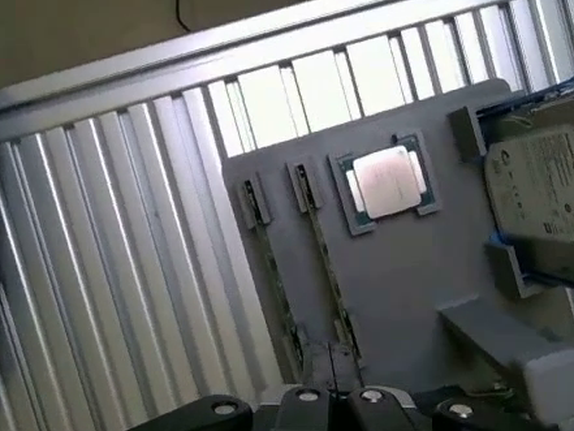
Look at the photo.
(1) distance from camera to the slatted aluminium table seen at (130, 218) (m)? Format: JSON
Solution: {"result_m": 0.366}
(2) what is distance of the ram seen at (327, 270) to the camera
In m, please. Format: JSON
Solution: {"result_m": 0.359}
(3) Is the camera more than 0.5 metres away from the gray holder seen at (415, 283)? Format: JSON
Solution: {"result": false}
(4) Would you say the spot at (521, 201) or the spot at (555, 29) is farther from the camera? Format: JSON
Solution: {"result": "spot at (555, 29)"}
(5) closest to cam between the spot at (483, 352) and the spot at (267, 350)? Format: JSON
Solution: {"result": "spot at (483, 352)"}
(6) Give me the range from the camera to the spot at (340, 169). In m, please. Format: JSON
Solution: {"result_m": 0.345}
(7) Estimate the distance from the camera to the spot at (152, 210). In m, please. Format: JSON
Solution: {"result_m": 0.369}
